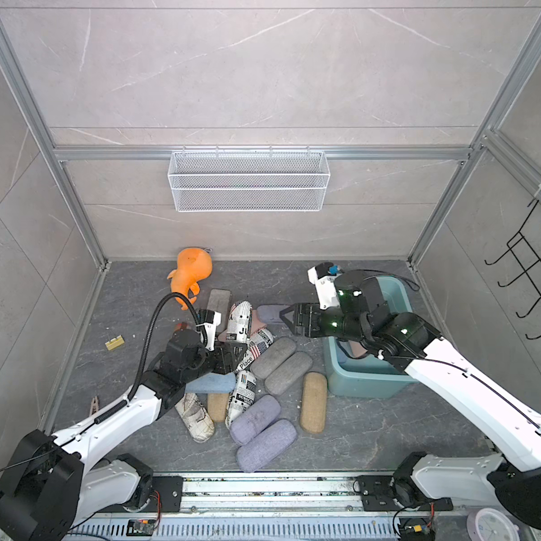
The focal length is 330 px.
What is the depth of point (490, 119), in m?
0.863
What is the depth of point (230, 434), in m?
0.777
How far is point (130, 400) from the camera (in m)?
0.548
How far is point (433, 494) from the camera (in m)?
0.614
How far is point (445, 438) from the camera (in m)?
0.831
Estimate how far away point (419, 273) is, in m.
1.267
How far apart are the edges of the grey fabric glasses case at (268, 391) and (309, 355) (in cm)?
16.2
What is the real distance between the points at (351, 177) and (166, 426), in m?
0.896
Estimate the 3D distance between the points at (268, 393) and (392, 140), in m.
0.785
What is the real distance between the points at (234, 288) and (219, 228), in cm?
22.2
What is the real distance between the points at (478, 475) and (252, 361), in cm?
54.9
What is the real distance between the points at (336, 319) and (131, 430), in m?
0.401
